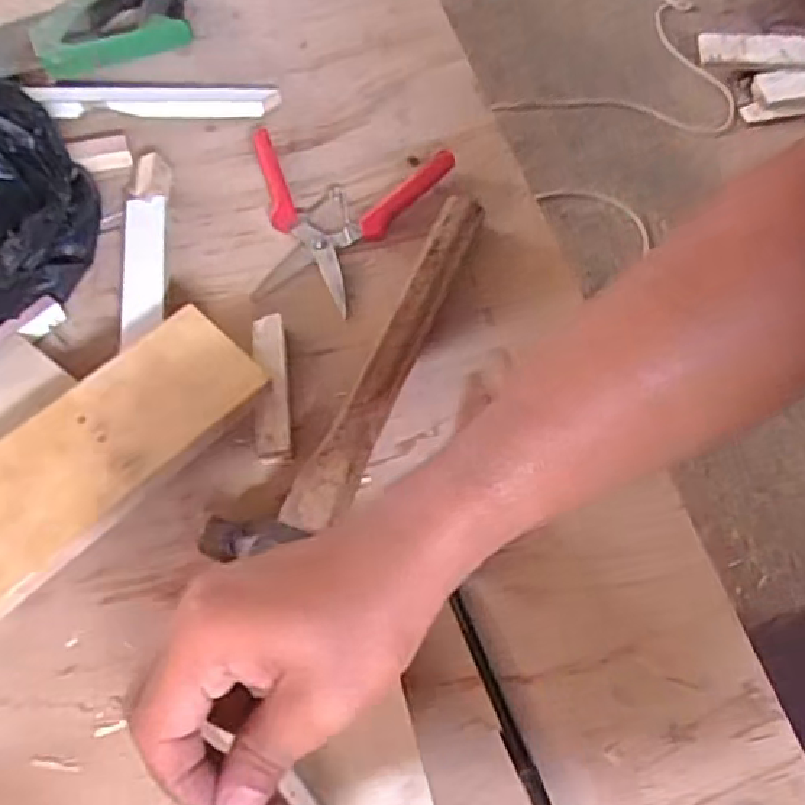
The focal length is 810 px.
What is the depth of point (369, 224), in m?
0.588
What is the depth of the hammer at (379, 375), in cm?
53.0
